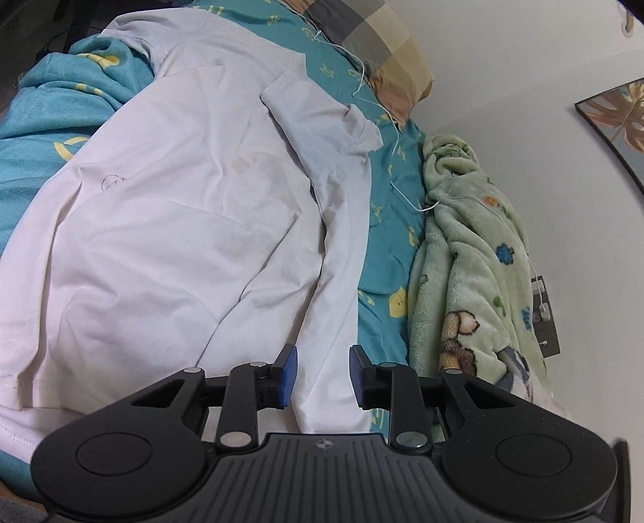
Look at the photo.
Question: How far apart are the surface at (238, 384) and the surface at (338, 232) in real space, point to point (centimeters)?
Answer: 25.5 cm

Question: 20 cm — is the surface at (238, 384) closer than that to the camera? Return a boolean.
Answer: true

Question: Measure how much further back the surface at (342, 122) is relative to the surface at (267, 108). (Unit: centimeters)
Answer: 9.0 cm

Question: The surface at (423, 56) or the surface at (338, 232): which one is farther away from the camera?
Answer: the surface at (423, 56)

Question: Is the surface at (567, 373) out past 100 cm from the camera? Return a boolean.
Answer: false

